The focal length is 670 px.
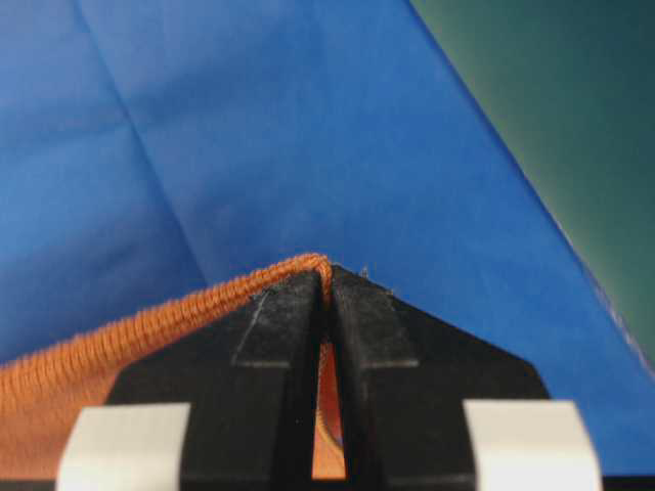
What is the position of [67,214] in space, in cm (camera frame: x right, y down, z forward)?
(-12.1, -1.9, 31.5)

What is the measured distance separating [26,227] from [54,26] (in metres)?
0.120

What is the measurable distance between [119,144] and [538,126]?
215 millimetres

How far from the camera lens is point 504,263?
31.3cm

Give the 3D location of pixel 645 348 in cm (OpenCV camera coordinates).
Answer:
(14.6, 4.2, 30.1)

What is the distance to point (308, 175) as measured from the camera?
1.062ft

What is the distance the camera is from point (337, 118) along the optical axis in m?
0.334

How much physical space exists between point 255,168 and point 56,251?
10.0 cm

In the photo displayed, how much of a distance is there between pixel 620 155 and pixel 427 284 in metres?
0.129

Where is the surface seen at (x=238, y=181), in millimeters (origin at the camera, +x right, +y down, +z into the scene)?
(-41, -35, 321)

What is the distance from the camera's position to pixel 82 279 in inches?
11.98

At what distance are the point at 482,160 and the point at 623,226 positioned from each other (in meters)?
0.076

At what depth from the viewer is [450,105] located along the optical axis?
1.132 feet

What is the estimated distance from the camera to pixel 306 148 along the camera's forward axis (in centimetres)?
32.7

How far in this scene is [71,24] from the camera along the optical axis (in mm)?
357

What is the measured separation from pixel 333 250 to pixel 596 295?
125mm

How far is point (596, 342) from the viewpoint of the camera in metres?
0.300

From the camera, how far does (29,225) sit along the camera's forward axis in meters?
0.311
